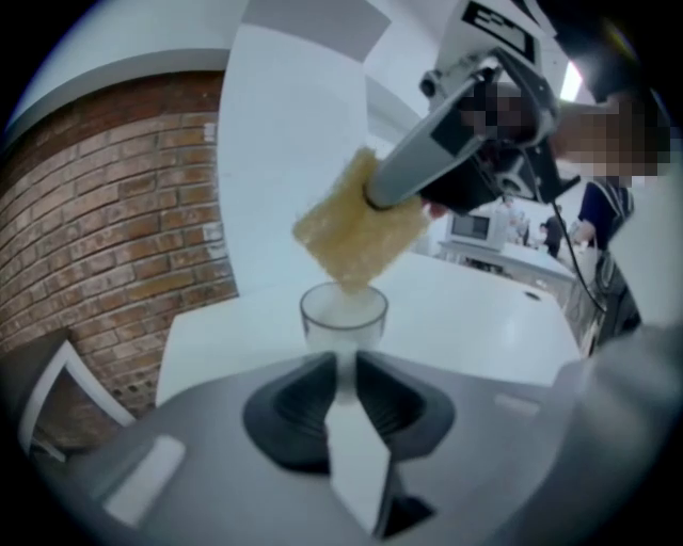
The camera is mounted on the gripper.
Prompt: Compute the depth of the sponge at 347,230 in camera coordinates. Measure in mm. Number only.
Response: 100

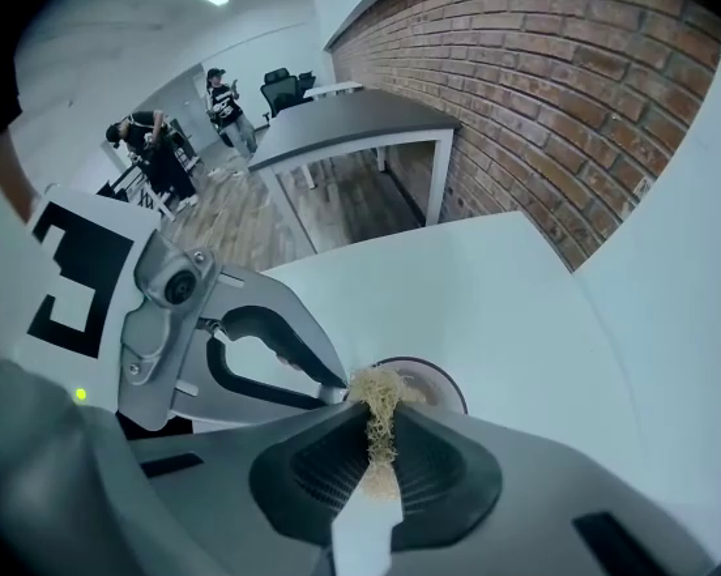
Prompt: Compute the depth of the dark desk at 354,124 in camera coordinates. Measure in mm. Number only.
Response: 642

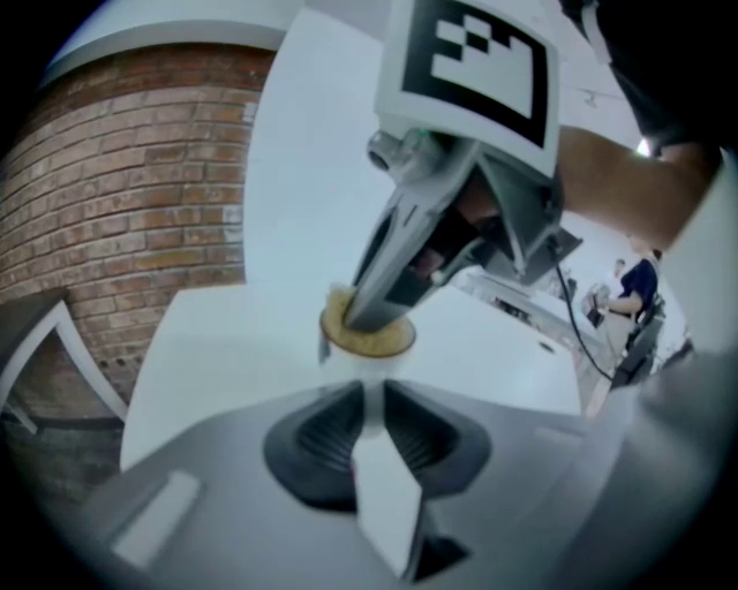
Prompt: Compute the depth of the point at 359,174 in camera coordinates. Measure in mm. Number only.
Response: 376

